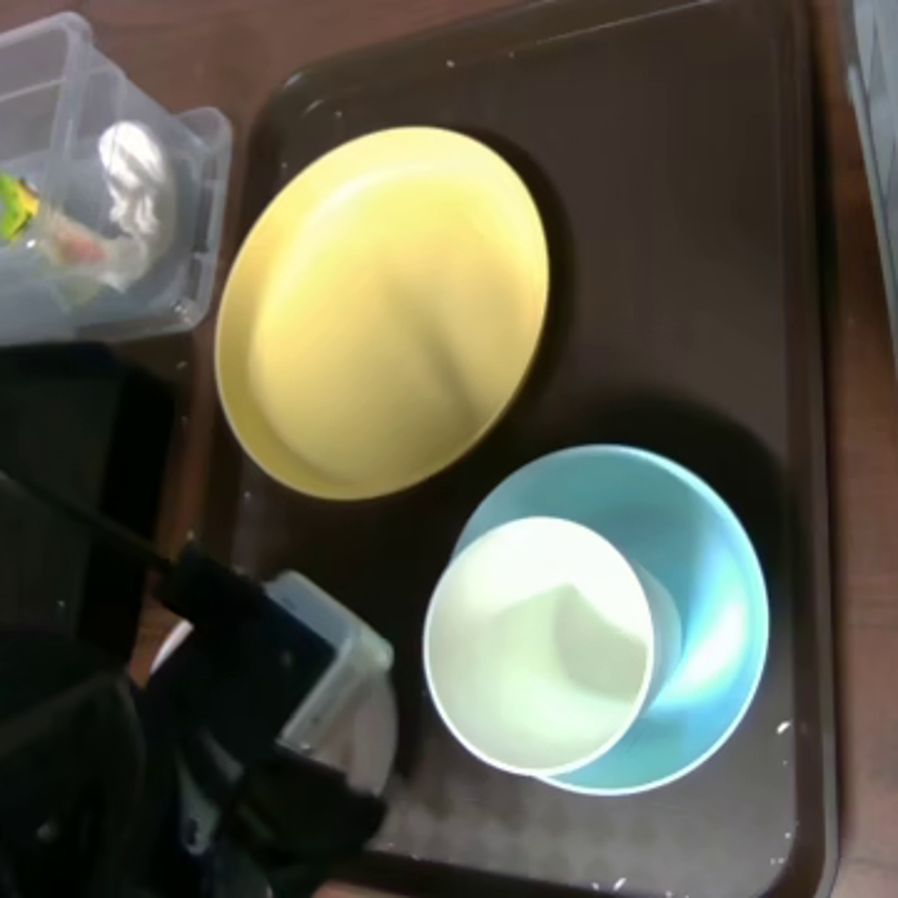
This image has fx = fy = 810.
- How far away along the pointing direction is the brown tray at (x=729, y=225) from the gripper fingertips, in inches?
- Approximately 10.9 in.
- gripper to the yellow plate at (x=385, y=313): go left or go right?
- Looks like left.
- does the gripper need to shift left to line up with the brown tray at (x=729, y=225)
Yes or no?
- No
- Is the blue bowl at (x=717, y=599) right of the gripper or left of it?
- Looks like right.
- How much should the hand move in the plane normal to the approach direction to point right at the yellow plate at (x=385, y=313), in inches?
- You'd move 2.7 in left and 1.4 in down.
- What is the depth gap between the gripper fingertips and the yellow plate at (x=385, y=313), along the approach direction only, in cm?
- Roughly 31.9 cm ahead of the tips.
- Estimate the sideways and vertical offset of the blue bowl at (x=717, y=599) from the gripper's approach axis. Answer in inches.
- It's 2.9 in right and 4.3 in down in the gripper's frame.
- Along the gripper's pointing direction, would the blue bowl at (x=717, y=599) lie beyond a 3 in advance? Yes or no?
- Yes
